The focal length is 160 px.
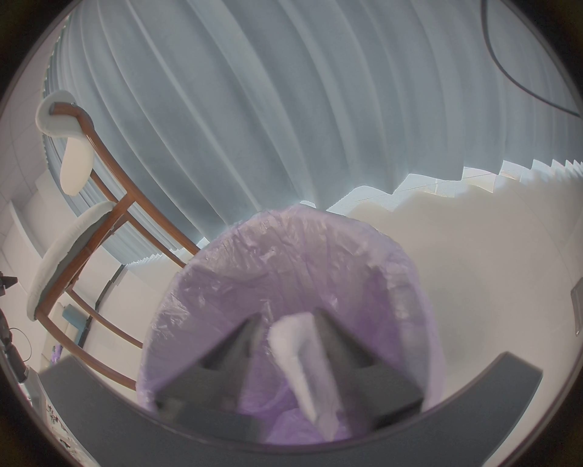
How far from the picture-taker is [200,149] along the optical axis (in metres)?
0.433

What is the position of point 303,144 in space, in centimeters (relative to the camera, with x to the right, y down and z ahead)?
(3.1, -21.7, 34.9)

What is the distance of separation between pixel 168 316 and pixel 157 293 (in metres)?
0.848

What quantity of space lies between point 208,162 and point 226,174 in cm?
7.5

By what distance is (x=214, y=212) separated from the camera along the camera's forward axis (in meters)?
0.651

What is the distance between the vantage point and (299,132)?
0.331m

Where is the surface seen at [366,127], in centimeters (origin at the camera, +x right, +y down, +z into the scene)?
(19.0, -26.8, 32.4)

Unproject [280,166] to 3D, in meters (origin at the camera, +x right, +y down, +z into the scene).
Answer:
(-0.032, -0.212, 0.469)

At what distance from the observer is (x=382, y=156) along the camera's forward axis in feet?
1.130

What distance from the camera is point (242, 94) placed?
0.327 m

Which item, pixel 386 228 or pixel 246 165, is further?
pixel 246 165

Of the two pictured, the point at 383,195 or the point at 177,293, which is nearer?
the point at 177,293

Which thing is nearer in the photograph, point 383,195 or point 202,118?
point 202,118

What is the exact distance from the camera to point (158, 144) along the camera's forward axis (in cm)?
45.0

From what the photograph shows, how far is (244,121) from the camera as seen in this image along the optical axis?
1.203 feet

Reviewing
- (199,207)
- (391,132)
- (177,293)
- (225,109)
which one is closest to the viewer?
(177,293)

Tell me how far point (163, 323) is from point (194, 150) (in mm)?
507

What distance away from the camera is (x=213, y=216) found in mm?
659

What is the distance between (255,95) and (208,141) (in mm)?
221

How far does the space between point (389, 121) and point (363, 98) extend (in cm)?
8.1

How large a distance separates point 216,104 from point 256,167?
214 millimetres

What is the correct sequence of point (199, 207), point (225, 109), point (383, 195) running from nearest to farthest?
point (225, 109)
point (383, 195)
point (199, 207)

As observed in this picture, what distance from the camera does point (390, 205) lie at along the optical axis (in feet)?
1.274
